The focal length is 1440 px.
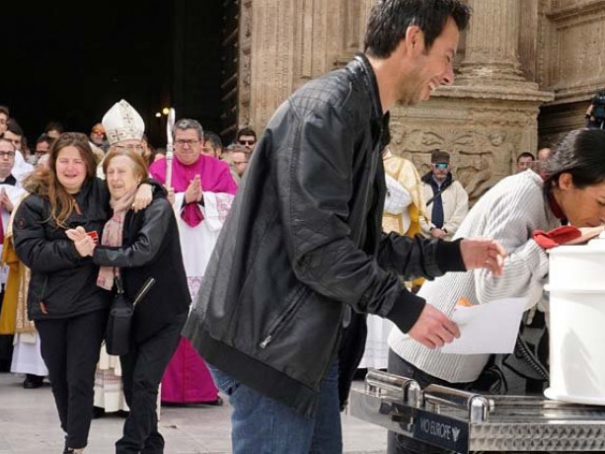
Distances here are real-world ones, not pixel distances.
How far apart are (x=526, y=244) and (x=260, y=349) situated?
1.19 meters

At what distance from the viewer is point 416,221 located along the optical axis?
11.6 m

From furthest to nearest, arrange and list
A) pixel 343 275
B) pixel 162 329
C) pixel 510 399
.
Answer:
pixel 162 329
pixel 510 399
pixel 343 275

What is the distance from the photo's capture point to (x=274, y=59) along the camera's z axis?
1685cm

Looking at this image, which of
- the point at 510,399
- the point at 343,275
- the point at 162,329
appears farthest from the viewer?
the point at 162,329

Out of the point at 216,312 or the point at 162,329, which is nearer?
the point at 216,312

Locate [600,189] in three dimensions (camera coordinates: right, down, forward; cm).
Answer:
(93, -12, 448)

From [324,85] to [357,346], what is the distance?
0.83m

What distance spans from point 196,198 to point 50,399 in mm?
1760

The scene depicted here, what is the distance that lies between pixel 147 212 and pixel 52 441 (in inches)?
62.2

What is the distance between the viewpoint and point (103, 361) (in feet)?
30.6

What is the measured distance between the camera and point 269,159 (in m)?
3.66

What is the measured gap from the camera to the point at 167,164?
910 centimetres

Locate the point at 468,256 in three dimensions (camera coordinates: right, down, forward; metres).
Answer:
(0.47, 0.08, 4.10)

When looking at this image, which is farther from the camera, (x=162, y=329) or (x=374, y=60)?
(x=162, y=329)

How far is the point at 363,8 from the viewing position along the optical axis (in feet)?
55.9

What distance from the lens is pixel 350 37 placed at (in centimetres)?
1719

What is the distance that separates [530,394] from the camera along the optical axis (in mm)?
4677

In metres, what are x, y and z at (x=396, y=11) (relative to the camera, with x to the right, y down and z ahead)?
(0.25, -0.57, 3.77)

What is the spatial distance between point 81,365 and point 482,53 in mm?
10995

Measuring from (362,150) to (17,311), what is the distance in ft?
24.2

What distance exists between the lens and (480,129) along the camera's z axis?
16977 mm

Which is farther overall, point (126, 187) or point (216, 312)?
point (126, 187)
